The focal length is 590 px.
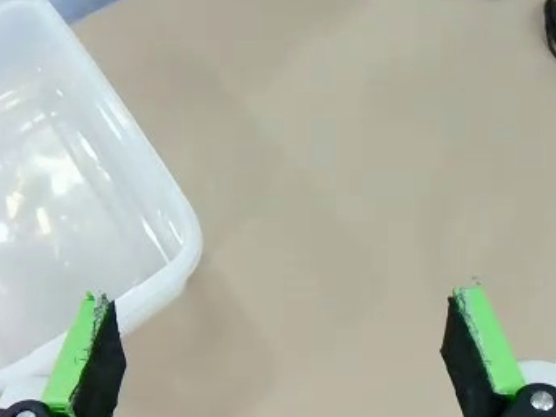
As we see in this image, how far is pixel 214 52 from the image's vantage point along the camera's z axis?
61.0 centimetres

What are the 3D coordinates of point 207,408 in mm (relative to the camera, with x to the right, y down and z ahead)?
(-57, 163, 459)

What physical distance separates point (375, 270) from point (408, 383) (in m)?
0.10

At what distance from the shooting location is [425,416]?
46.3cm

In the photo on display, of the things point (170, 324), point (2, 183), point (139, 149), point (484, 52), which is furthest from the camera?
point (484, 52)

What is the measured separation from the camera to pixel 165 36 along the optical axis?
619mm

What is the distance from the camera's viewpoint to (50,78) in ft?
1.87

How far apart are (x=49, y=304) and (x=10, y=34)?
0.26 m

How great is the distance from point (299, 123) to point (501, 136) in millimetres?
215

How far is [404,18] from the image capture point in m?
0.65

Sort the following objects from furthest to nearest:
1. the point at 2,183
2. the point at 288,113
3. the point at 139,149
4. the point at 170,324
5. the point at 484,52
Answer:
the point at 484,52 → the point at 288,113 → the point at 2,183 → the point at 170,324 → the point at 139,149

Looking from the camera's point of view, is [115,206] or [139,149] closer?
[139,149]

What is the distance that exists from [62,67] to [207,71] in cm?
15.4

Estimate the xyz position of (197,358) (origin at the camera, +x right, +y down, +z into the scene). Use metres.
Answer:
(-0.066, 0.125, 0.476)

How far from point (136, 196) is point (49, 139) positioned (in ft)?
0.38

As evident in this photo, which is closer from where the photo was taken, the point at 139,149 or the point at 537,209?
the point at 139,149

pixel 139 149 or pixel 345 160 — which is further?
pixel 345 160

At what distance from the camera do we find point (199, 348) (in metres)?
0.48

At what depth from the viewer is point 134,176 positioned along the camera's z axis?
48.7cm

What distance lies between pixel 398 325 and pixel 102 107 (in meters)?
0.31

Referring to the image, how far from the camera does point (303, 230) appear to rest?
1.737ft

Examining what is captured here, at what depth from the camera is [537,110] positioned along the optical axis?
0.60 metres

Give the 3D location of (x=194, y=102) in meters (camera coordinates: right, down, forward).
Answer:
(-0.085, -0.106, 0.582)
